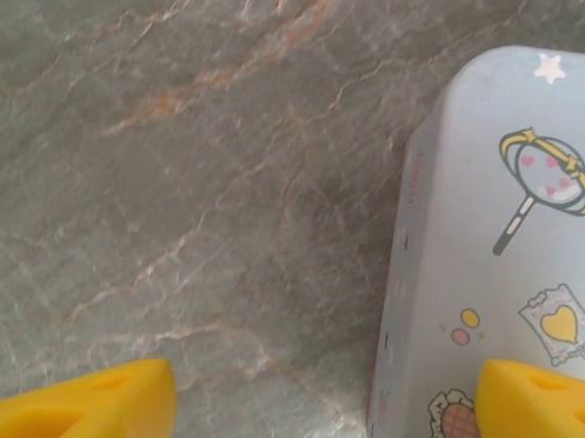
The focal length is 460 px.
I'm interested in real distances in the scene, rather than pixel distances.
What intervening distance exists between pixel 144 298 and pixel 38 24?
110 millimetres

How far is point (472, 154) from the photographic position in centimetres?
9.1

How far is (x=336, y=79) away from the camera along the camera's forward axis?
0.544 ft

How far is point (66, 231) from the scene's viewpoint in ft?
0.584

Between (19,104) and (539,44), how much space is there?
0.193 m

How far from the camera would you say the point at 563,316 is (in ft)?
0.294

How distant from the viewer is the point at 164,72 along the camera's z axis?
17.2 cm

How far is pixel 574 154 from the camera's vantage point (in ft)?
0.288

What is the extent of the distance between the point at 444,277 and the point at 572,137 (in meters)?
0.038

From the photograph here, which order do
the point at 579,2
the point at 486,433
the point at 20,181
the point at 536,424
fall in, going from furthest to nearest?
the point at 20,181
the point at 579,2
the point at 486,433
the point at 536,424

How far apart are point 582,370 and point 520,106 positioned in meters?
0.054

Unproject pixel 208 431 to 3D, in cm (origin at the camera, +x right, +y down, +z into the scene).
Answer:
(-3.1, 7.9, 17.5)

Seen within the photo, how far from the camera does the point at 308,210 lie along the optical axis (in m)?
0.169

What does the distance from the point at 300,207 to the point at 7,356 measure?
12.5 centimetres

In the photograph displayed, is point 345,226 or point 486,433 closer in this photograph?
point 486,433

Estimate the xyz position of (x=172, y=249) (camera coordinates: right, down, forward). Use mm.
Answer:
(-44, 11, 174)

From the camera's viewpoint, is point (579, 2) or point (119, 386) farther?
point (579, 2)

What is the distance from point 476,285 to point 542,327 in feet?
0.052

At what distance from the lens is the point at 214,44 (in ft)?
0.558

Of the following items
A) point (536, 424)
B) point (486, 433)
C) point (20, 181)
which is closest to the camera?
point (536, 424)

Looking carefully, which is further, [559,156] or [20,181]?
[20,181]

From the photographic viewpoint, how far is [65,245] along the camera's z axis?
17.8 centimetres

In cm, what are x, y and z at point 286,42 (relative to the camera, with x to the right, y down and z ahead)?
(-0.2, -6.4, 16.7)
